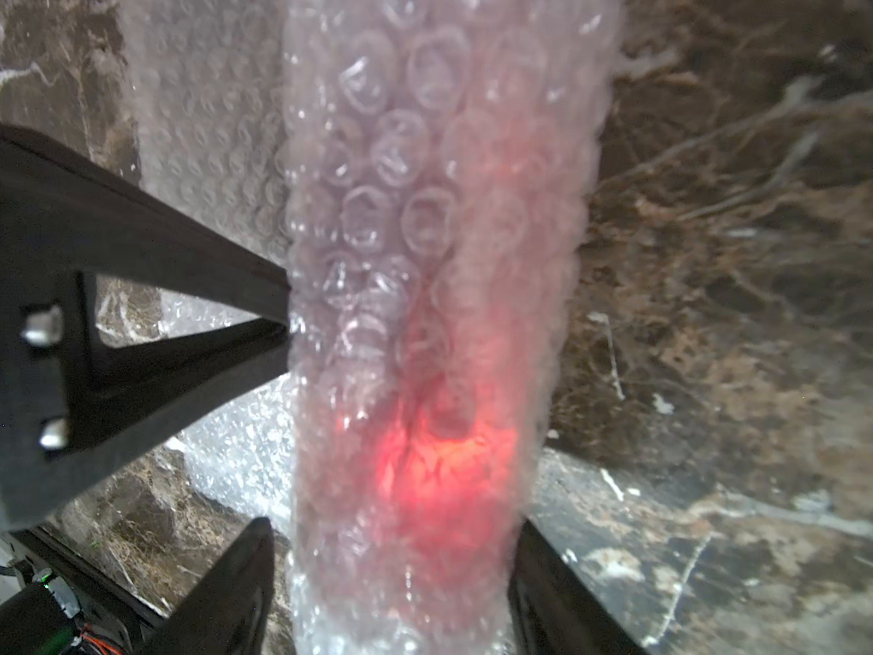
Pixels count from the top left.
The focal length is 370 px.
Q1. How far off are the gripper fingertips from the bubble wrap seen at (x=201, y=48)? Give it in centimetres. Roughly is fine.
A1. Roughly 16 cm

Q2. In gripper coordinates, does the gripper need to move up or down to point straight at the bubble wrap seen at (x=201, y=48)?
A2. Up

